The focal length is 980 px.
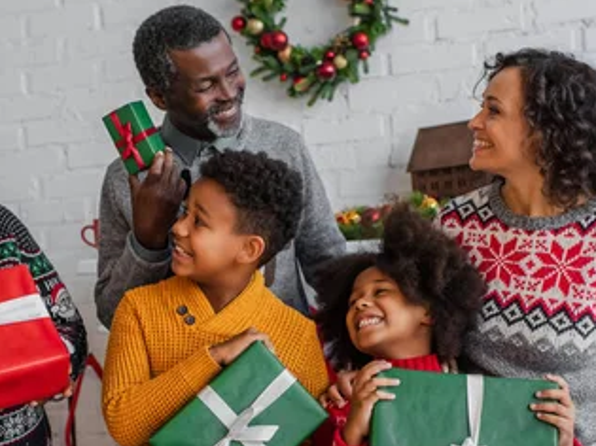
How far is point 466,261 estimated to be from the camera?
1497 mm

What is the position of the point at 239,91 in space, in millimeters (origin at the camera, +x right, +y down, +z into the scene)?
(-103, -228, 1711)

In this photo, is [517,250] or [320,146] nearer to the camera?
[517,250]

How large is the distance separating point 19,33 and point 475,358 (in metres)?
2.25

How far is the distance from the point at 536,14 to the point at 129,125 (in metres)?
1.66

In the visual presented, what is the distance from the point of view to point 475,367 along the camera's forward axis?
1.55 m

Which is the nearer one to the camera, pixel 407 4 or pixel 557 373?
pixel 557 373

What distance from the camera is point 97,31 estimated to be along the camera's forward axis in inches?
126

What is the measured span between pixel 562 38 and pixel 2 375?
2027 millimetres

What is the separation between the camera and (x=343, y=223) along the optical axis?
8.56 feet

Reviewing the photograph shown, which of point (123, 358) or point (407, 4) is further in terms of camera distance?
point (407, 4)

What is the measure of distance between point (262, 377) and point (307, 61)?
1713 mm

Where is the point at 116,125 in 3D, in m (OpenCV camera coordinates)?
(-0.30, -0.16, 1.61)

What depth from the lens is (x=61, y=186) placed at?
3221 mm

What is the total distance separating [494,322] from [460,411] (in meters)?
0.19

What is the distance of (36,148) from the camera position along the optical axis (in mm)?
3233

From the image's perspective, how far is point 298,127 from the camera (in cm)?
307

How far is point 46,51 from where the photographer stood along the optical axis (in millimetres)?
3226

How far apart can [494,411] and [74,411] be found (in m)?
1.99

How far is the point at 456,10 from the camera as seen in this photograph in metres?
2.95

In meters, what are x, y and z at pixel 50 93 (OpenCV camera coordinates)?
(-0.82, -0.43, 3.23)
